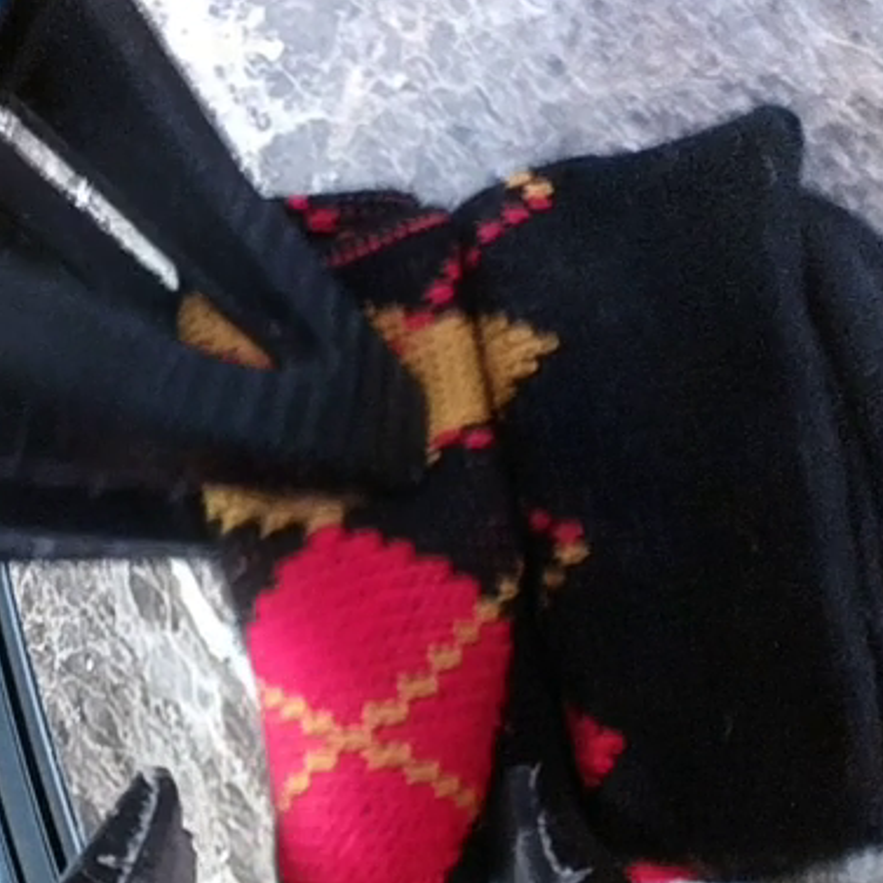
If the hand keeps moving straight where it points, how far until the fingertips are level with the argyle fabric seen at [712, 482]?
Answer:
0.4 inches
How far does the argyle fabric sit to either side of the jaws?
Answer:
right by 1.3 inches
